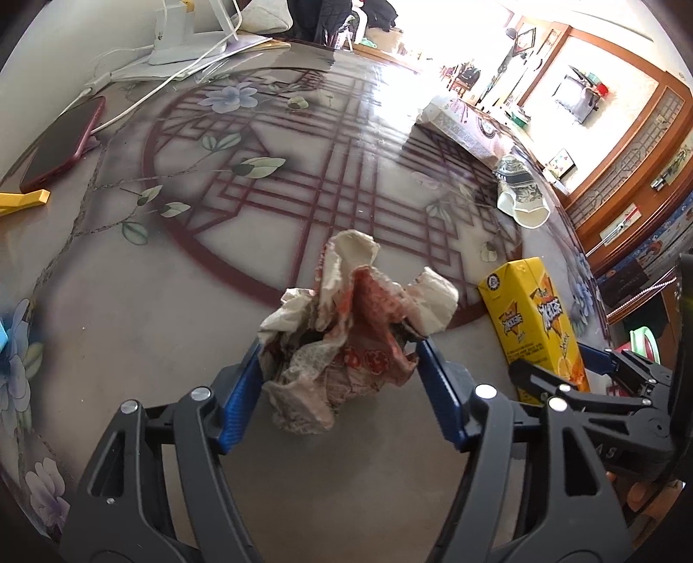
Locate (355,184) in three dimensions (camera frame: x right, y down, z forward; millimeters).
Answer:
(9, -70, 206)

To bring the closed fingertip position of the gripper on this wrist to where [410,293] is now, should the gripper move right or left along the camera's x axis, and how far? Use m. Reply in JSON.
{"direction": "right", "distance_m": 0.025}

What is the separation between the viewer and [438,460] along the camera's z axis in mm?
115

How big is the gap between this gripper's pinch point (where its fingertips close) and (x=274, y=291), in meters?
0.046

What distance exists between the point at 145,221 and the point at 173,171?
50 millimetres

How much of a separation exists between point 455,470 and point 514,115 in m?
4.006

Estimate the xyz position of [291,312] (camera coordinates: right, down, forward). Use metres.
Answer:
(-0.019, 0.015, 0.095)

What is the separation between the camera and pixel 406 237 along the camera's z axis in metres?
0.192

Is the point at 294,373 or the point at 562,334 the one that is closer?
the point at 294,373

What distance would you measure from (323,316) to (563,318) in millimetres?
186

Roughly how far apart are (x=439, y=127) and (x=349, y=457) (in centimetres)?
34.1

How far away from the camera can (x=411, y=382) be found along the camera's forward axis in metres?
0.136

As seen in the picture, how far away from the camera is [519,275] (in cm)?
15.4

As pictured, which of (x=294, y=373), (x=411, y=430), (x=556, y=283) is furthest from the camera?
(x=556, y=283)

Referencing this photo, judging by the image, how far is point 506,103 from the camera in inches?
114.85

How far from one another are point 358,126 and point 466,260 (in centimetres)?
18.4

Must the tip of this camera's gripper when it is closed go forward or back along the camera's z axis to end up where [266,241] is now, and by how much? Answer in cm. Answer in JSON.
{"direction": "forward", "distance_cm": 2.4}

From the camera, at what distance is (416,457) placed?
114 millimetres

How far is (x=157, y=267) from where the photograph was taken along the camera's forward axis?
0.124m

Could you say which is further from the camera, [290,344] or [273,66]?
[273,66]

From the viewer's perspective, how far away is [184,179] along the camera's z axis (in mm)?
159

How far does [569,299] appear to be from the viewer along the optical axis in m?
0.240

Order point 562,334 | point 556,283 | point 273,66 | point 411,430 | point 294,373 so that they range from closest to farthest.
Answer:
1. point 294,373
2. point 411,430
3. point 562,334
4. point 556,283
5. point 273,66

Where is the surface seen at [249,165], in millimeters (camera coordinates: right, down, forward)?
(-73, -82, 184)

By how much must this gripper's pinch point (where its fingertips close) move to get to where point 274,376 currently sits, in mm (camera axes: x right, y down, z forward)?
(-29, 8, -29)

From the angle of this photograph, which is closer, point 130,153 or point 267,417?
point 267,417

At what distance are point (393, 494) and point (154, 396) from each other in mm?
128
